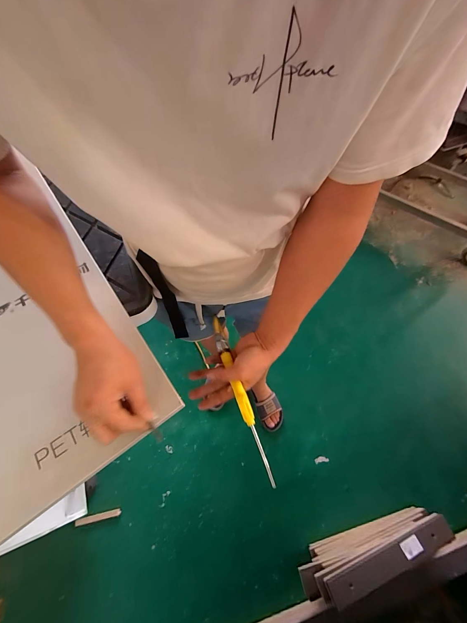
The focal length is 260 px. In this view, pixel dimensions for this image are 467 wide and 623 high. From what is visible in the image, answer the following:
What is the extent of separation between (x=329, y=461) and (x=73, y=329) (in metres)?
1.22

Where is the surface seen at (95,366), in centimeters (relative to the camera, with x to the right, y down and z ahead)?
(-16.4, 6.5, 30.5)

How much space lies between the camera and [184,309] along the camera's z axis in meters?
0.56

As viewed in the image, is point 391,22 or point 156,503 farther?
point 156,503

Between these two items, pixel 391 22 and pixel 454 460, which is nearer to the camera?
pixel 391 22

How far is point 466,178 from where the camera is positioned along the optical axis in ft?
6.09

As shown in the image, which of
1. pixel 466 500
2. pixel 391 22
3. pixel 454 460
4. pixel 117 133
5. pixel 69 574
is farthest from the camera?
pixel 454 460

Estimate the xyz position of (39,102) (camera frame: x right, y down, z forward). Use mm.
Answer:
(-150, -161, 195)

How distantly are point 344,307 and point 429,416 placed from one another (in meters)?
0.69

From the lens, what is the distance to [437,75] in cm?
21.1

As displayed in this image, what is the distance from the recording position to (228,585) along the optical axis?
94.5cm

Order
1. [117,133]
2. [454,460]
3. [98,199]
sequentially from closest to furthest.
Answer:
[117,133], [98,199], [454,460]

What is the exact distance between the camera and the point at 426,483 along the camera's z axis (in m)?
1.11

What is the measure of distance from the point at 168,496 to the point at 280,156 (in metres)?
1.27

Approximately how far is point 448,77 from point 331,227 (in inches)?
6.35

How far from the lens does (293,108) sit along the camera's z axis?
0.20m

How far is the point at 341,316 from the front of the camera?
1.54 meters

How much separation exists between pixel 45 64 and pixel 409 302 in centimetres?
183.0

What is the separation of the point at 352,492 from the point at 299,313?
1088mm

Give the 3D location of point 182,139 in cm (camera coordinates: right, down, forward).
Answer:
(-4.4, -14.8, 22.0)

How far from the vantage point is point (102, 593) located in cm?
93.1

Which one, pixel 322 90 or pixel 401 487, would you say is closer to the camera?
pixel 322 90

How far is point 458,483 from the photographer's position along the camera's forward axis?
1.11 meters
